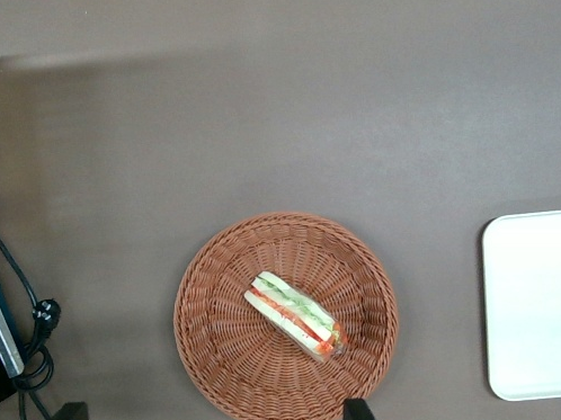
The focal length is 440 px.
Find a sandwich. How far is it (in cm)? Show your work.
Pixel: (296, 316)
Edges: (255, 278), (340, 352)
Span in the image = √((340 - 255)² + (352 - 278)²) = 113 px
Real span ≈ 14.5 cm
Distance from the camera = focal length · real span / span in the image = 440 · 14.5 / 113 = 56.5 cm
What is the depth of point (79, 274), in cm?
63.3
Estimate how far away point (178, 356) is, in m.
0.641
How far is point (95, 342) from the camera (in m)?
0.643
